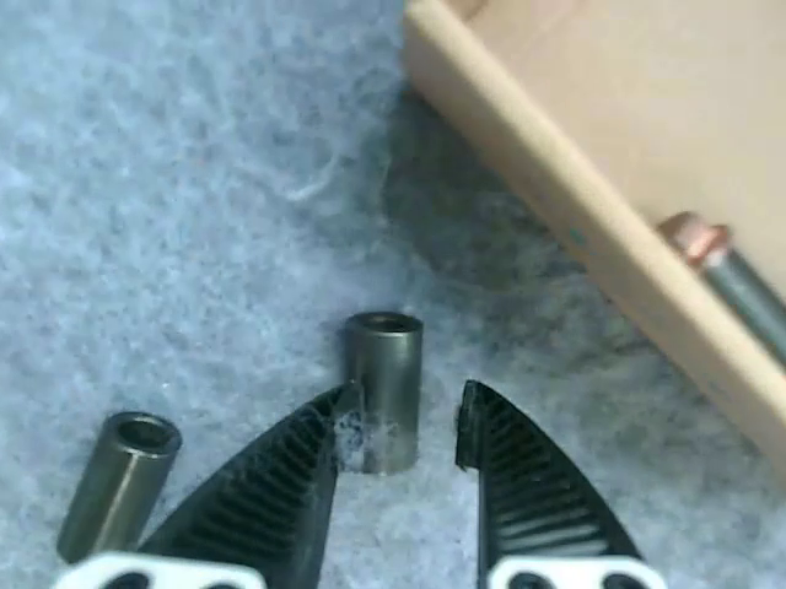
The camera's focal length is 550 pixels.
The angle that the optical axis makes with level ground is 79°.
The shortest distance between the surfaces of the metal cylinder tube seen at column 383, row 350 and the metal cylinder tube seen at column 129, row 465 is 0.046 m.
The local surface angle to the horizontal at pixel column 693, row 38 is 1°.
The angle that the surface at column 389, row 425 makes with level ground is 23°.
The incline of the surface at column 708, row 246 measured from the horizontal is 29°.
